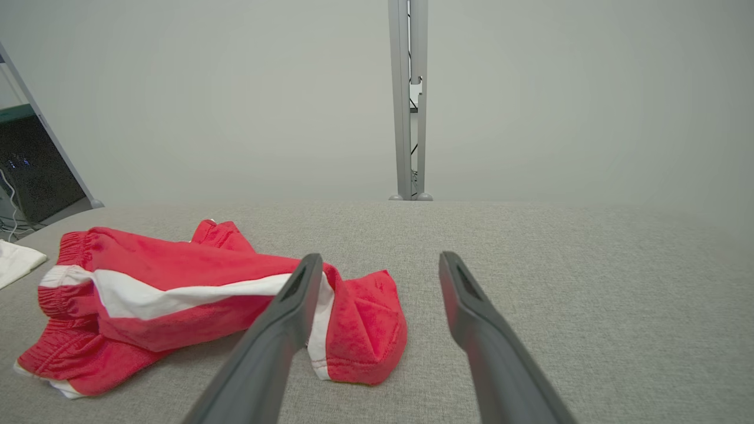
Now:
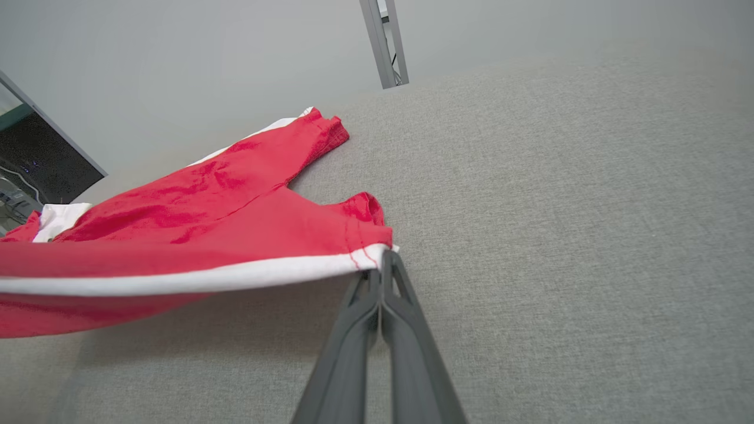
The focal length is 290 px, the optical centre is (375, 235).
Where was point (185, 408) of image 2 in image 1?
out of view
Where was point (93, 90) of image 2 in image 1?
[102, 115]
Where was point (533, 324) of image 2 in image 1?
out of view
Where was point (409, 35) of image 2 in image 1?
[433, 134]
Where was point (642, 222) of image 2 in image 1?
out of view
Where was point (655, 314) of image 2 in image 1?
out of view
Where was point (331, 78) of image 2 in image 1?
[348, 156]
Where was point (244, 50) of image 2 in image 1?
[268, 113]
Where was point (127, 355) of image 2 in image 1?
out of view
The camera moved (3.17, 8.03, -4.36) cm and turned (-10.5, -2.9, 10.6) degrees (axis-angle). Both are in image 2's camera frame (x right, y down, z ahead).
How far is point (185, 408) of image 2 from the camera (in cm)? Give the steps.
In image 1: out of view, so can't triangulate
Estimated depth ≈ 18.3 cm
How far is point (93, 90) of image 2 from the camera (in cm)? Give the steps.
In image 1: (102, 115)
Lens distortion: too large to triangulate
Estimated depth ≈ 75.0 cm
